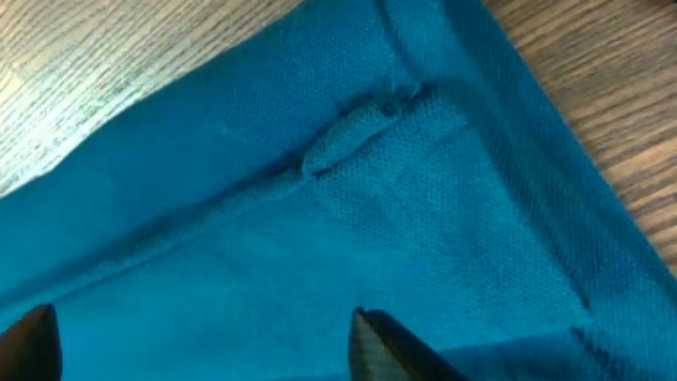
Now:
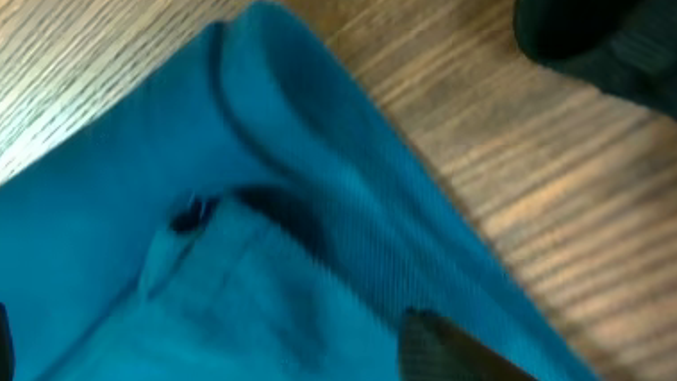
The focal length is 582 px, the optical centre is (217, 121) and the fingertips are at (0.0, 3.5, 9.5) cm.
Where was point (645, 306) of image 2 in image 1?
out of view
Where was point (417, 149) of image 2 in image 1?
[547, 93]
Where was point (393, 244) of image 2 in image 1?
[525, 175]
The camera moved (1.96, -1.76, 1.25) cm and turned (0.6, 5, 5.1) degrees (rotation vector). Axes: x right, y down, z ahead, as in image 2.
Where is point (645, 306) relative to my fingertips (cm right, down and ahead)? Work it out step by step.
Match in image 1: out of view, so can't triangulate
Depth by eye ~ 12.2 cm
Right of the camera = (x - centre x) * depth / focal length = (645 - 217) * 12.2 / 582 = 9.0 cm
Down from the camera = (y - centre y) * depth / focal length = (306 - 121) * 12.2 / 582 = 3.9 cm
Offset = (right, down, depth) - fingertips = (9.0, 3.9, 12.2) - (0.0, 3.5, 9.5) = (9.0, 0.4, 2.7) cm
Between the fingers? no
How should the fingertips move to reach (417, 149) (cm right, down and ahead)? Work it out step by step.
Match in image 1: (547, 93)
Lens distortion: small
With the camera's turn undone = (547, 93) rotated by (-0.6, -5, -5.1) degrees = (479, 74)
Parallax in y = 74 - 149 = -75 px
Pixels from centre = 74 - 121 = -47 px
Depth = (focal length * move down - pixels from centre * move ahead) / parallax = (582 * (-1.76) - (-47) * 1.25) / (-75) = (-1024.32 - (-58.75)) / (-75) = -965.57 / (-75) = 12.9 cm
Right of the camera = (x - centre x) * depth / focal length = (417 - 217) * 12.9 / 582 = 4.4 cm
Down from the camera = (y - centre y) * depth / focal length = (149 - 121) * 12.9 / 582 = 0.6 cm
Offset = (right, down, depth) - fingertips = (4.4, 0.6, 12.9) - (0.0, 3.5, 9.5) = (4.4, -2.9, 3.4) cm
Between the fingers? no
